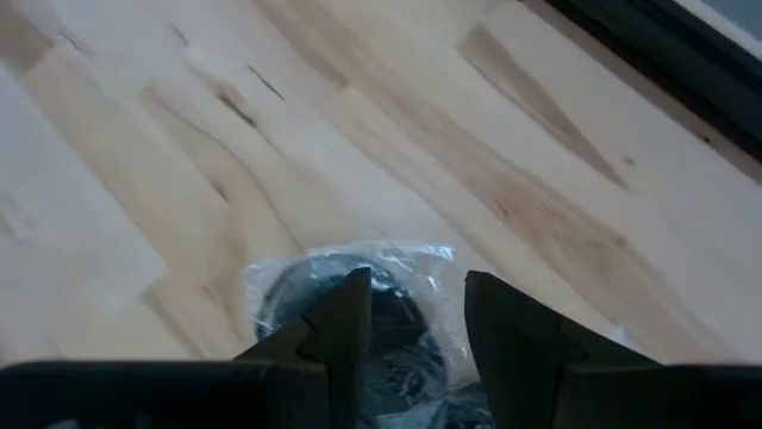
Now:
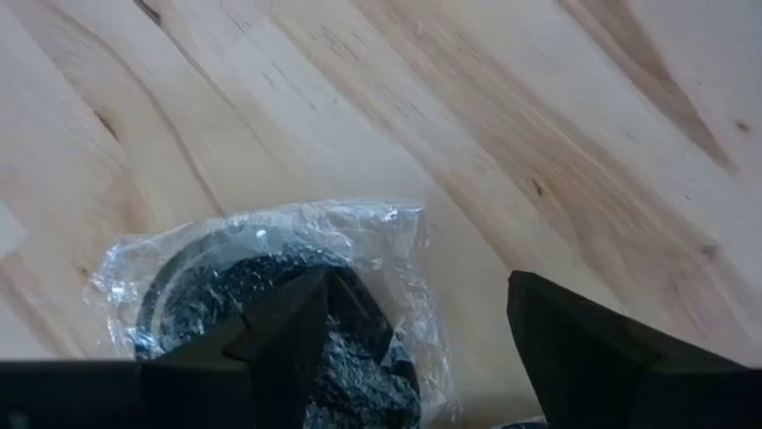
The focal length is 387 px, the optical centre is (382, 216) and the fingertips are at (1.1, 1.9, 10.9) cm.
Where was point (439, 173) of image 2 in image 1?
[440, 207]
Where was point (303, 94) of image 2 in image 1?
[347, 163]
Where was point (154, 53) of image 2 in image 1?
[250, 144]
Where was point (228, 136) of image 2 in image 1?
[301, 194]
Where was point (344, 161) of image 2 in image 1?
[379, 206]
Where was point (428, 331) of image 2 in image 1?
[453, 328]
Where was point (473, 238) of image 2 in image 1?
[468, 251]
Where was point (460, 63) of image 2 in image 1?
[444, 133]
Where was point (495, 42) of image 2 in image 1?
[464, 118]
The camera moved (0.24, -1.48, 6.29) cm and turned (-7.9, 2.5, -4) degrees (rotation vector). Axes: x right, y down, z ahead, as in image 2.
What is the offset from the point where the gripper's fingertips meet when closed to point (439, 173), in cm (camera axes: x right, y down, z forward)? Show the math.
In image 1: (440, 207)
Lens distortion: small
Corrected for the turn = (440, 207) rotated by (7.9, -2.5, 4) degrees = (426, 157)
Parallax in y = 157 − 173 = -16 px
Pixels from centre = 157 − 216 = -59 px
Depth = (focal length × move down − pixels from centre × move ahead) ÷ parallax = (387 × (-1.48) − (-59) × 6.29) ÷ (-16) = (-572.76 − (-371.11)) ÷ (-16) = -201.65 ÷ (-16) = 12.6 cm
Right of the camera = (x − centre x) × depth ÷ focal length = (439 − 382) × 12.6 ÷ 387 = 1.9 cm
Down from the camera = (y − centre y) × depth ÷ focal length = (173 − 216) × 12.6 ÷ 387 = -1.4 cm
Offset = (right, down, depth) − fingertips = (1.9, -1.4, 12.6) − (1.1, 1.9, 10.9) = (0.8, -3.3, 1.7) cm
Would closing now pinch that exact spot? no
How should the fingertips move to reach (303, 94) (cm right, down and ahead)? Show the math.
In image 1: (347, 163)
Lens distortion: small
Corrected for the turn = (347, 163) rotated by (7.9, -2.5, 4) degrees = (334, 104)
Parallax in x = 334 − 303 = 31 px
Pixels from centre = 334 − 382 = -48 px
Depth = (focal length × move right − pixels from centre × move ahead) ÷ parallax = (387 × 0.24 − (-48) × 6.29) ÷ 31 = (92.88 − (-301.92)) ÷ 31 = 394.8 ÷ 31 = 12.7 cm
Right of the camera = (x − centre x) × depth ÷ focal length = (303 − 382) × 12.7 ÷ 387 = -2.6 cm
Down from the camera = (y − centre y) × depth ÷ focal length = (94 − 216) × 12.7 ÷ 387 = -4.0 cm
Offset = (right, down, depth) − fingertips = (-2.6, -4.0, 12.7) − (1.1, 1.9, 10.9) = (-3.7, -5.9, 1.8) cm
Would closing now pinch that exact spot? no
